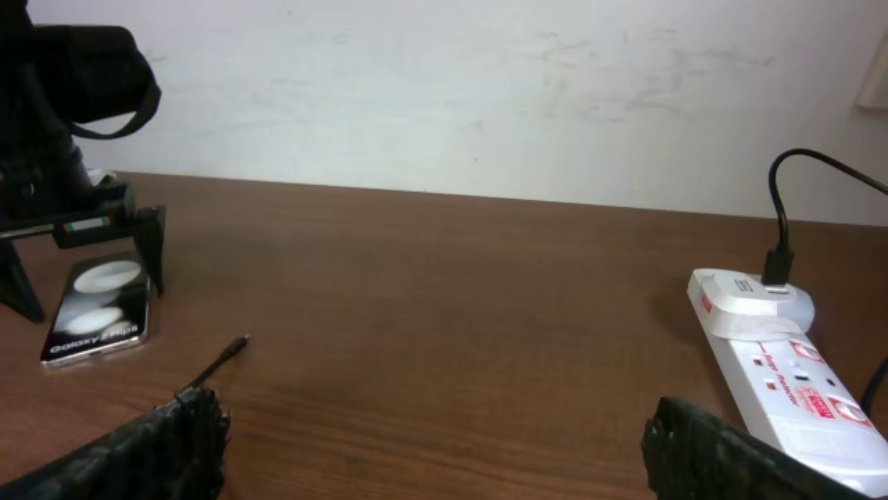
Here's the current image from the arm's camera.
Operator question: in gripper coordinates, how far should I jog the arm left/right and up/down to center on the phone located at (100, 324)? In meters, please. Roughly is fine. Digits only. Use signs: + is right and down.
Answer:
[-0.29, 0.15]
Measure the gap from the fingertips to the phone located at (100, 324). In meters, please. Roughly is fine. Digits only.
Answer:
0.41
